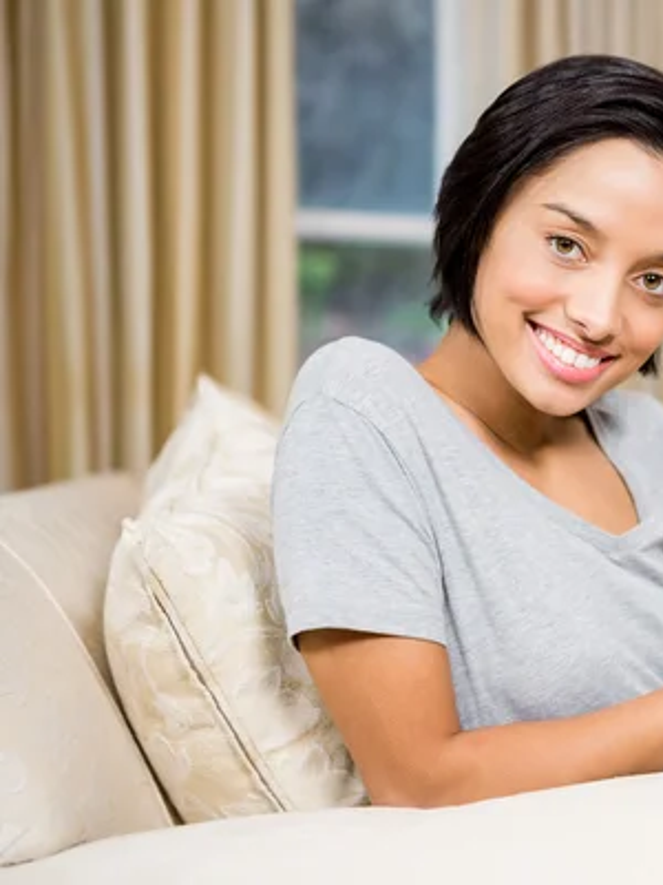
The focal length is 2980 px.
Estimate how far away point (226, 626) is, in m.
1.729
